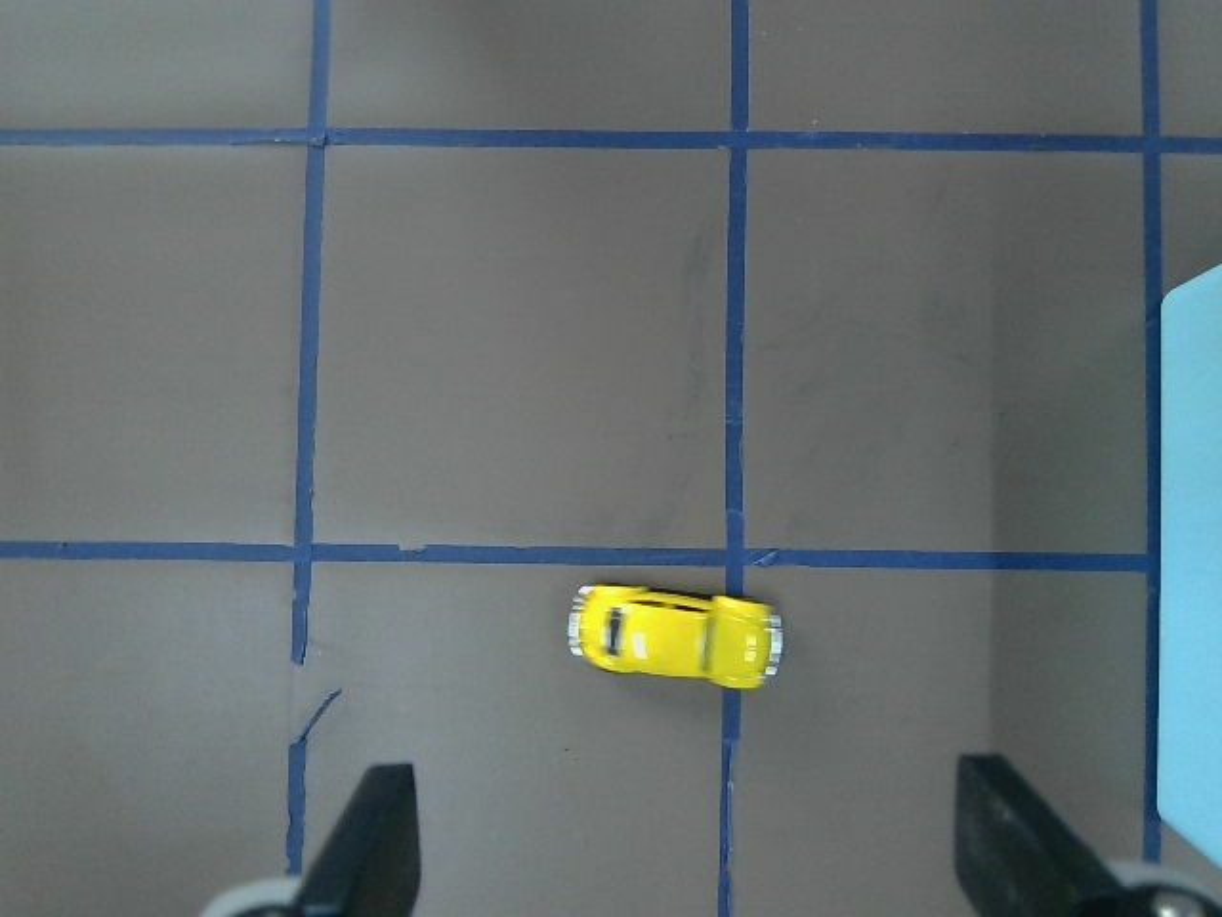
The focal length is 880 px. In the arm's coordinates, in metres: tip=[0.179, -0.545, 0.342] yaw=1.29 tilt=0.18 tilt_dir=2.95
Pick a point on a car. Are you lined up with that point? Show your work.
Car: at (631, 629)
Spot straight below the gripper: (651, 616)
Error right in the image: about -0.011 m
Error up in the image: about -0.006 m
Image right, in the arm's axes = (cos(yaw), sin(yaw)) = (cos(1.29), sin(1.29)) = (0.277, 0.961)
Image up, in the arm's axes = (-sin(yaw), cos(yaw)) = (-0.961, 0.277)
Move = error right * image right + error up * image up = -0.011 * (0.277, 0.961) + (-0.006) * (-0.961, 0.277) = (0.003, -0.012) m
Goal = tip + move = (0.179, -0.545) + (0.003, -0.012) = (0.182, -0.557) m
Length of the move = sqrt(0.003^2 + (-0.012)^2) = 0.012 m
Lined up (within 0.02 m)? 0.012 < 0.02, so yes
